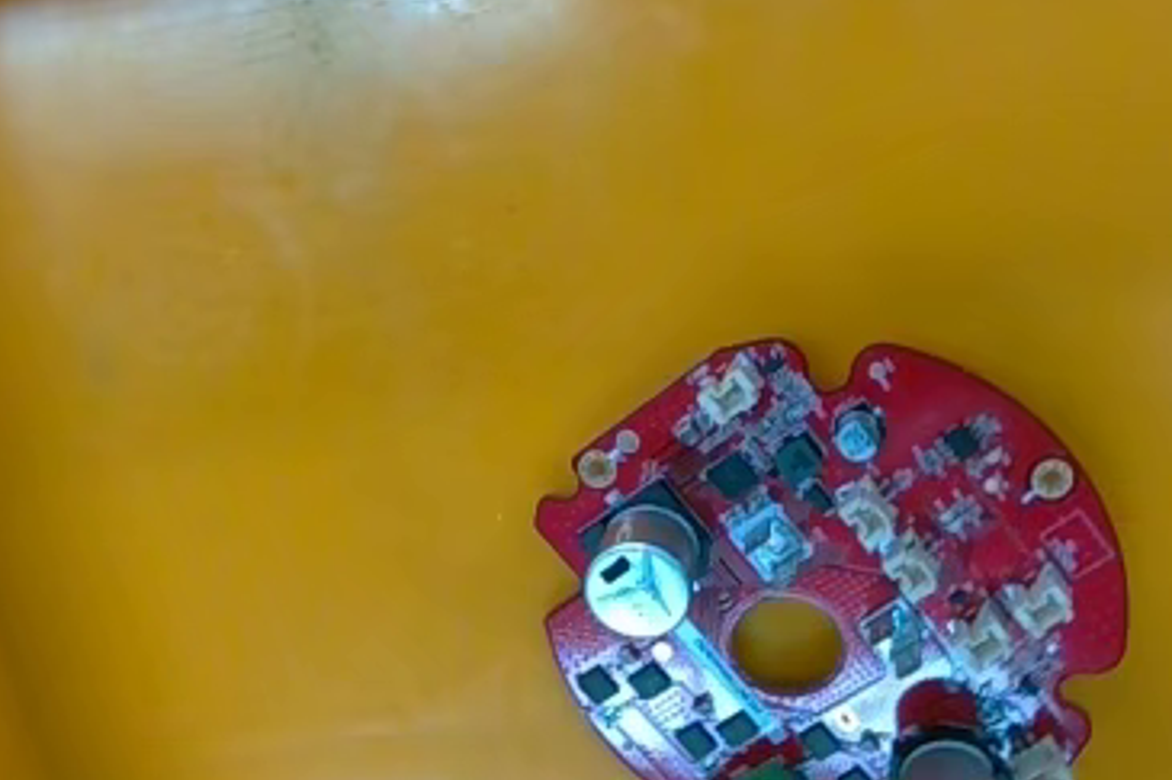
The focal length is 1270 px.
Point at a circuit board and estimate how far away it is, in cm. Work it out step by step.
Pixel: (945, 544)
Edge pixels: (569, 687), (1098, 498)
Apparent size = √((1098 − 569)² + (687 − 498)²) = 562 px
Physical size ≈ 9.0 cm
Depth = focal length × physical size ÷ apparent size = 1270 × 9.0 ÷ 562 = 20.3 cm
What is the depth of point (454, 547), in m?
0.207
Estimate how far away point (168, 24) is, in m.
0.184
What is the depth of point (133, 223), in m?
0.192
